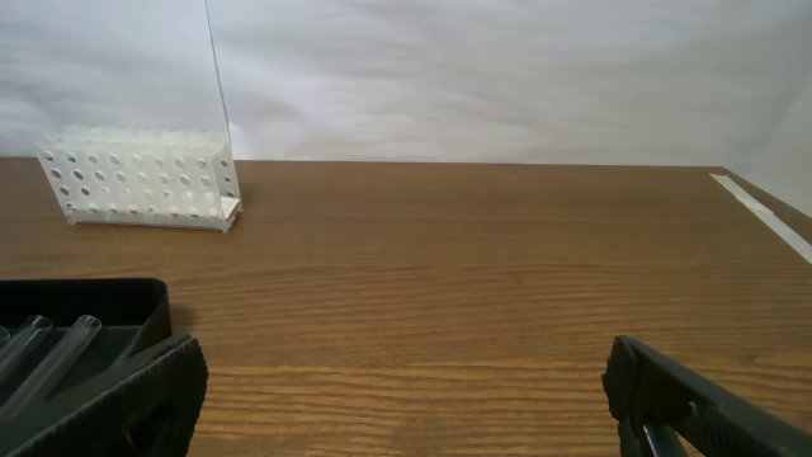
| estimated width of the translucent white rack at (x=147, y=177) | 0.10 meters. |
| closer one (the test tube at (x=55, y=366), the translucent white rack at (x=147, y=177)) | The test tube. |
